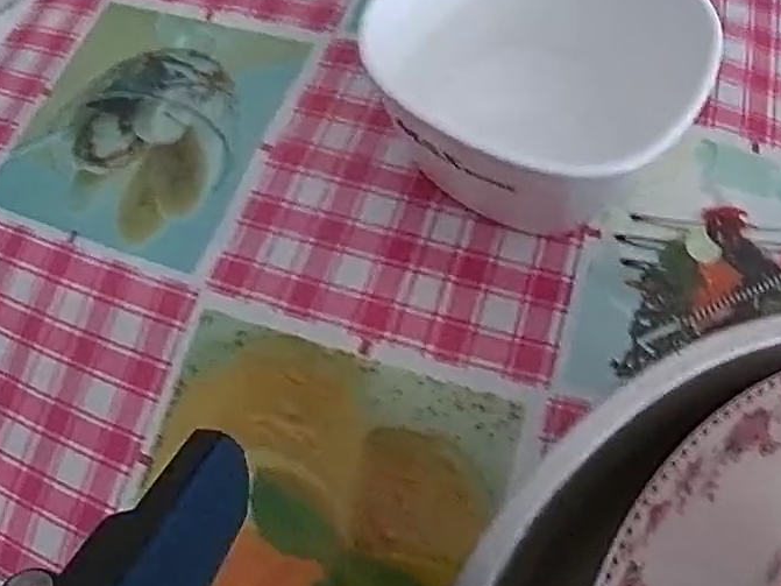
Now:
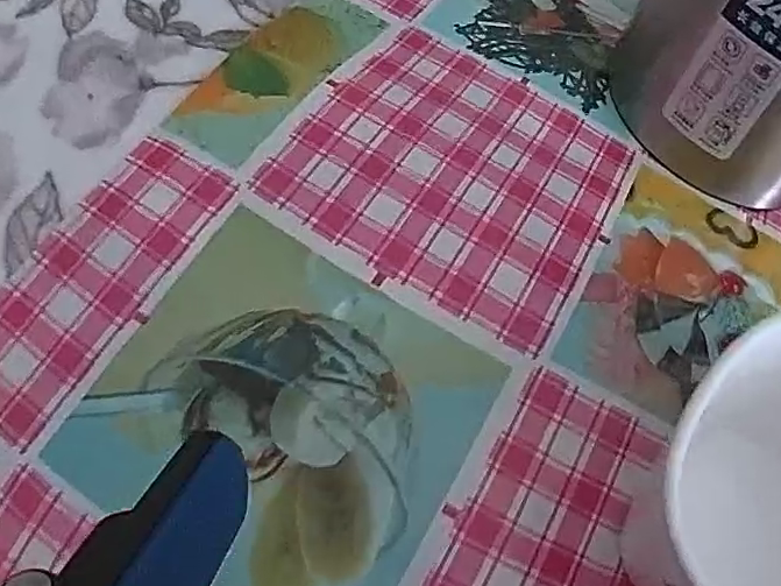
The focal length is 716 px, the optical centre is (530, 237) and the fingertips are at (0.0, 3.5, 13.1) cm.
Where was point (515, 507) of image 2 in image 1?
[318, 134]
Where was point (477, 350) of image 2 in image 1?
[286, 39]
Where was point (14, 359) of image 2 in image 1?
out of view
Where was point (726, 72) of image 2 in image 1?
out of view
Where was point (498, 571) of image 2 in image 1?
[306, 182]
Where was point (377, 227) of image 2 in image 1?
out of view
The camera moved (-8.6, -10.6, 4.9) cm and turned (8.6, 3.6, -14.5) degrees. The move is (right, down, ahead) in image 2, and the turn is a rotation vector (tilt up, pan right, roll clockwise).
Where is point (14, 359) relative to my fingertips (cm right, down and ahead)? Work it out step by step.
Same point in image 1: out of view, so can't triangulate
Estimated depth ≈ 18.4 cm
Right of the camera ≈ -16.6 cm
Down from the camera ≈ 3.9 cm
From the fingertips = (right, down, depth) − fingertips = (-16.6, 3.9, 18.4) − (0.0, 3.5, 13.1) = (-16.6, 0.4, 5.3) cm
Between the fingers? no
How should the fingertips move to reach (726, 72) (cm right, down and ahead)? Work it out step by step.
Same point in image 1: out of view, so can't triangulate
Estimated depth ≈ 27.9 cm
Right of the camera ≈ 8.0 cm
Down from the camera ≈ -6.7 cm
From the fingertips = (right, down, depth) − fingertips = (8.0, -6.7, 27.9) − (0.0, 3.5, 13.1) = (8.0, -10.2, 14.8) cm
Between the fingers? no
